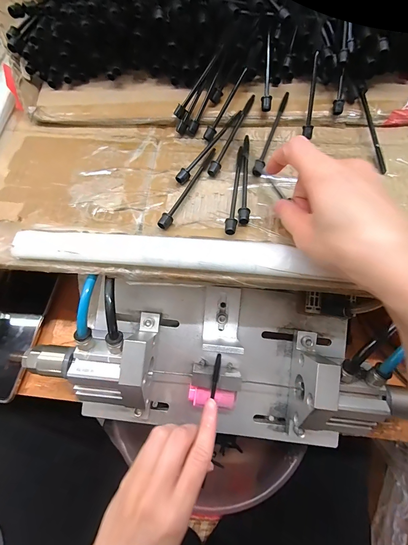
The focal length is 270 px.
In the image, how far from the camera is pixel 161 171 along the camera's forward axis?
267mm

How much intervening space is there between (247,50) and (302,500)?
577mm

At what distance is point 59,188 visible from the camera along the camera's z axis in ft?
0.867

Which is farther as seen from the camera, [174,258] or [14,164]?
[14,164]

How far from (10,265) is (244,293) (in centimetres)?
22.5

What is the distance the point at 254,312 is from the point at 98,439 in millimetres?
351

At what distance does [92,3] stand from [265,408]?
419mm

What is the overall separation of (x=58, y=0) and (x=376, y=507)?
3.286 ft

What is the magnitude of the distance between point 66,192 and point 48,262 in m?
0.076

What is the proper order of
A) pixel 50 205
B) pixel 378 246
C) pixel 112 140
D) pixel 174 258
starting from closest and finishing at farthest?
pixel 378 246
pixel 174 258
pixel 50 205
pixel 112 140

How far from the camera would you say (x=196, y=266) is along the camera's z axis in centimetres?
21.8

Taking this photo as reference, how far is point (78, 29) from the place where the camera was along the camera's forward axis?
0.822ft

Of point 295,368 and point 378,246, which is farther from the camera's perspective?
point 295,368

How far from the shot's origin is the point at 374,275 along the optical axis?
0.148m

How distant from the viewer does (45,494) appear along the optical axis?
1.265ft

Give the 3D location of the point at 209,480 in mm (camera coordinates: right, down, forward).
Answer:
(9, 360, 468)

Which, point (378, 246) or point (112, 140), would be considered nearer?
point (378, 246)

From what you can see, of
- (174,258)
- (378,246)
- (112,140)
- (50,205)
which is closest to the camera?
(378,246)

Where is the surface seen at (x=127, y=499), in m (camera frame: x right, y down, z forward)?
(-0.058, 0.171, 0.203)

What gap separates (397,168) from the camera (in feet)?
0.847

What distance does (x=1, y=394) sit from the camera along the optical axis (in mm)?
304

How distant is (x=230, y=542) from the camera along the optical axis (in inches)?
15.67

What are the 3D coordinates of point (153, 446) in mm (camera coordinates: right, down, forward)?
(-41, 139, 217)
